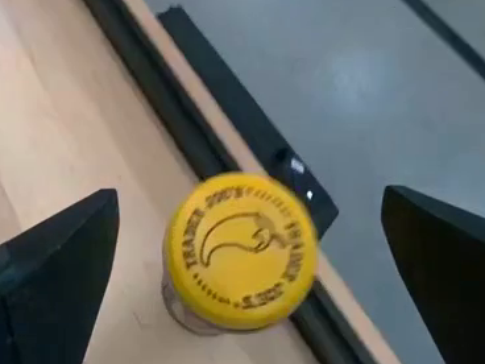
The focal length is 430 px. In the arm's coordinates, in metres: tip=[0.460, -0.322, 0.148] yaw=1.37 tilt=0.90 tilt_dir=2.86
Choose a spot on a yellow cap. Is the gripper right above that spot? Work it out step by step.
Yellow cap: at (241, 232)
Spot straight below the gripper: (227, 244)
Gap right in the image ≈ 0.004 m
Gap up in the image ≈ 0.004 m
Image right, in the arm's axes = (cos(yaw), sin(yaw)) = (cos(1.37), sin(1.37)) = (0.199, 0.980)
Image up, in the arm's axes = (-sin(yaw), cos(yaw)) = (-0.980, 0.199)
Move = gap right × image right + gap up × image up = 0.004 × (0.199, 0.980) + 0.004 × (-0.980, 0.199) = (-0.003, 0.005) m
New position = tip + move = (0.460, -0.322) + (-0.003, 0.005) = (0.457, -0.317) m
Distance to move = √((-0.003)² + 0.005²) = 0.006 m
Lined up (within 0.02 m)? 0.006 < 0.02, so yes
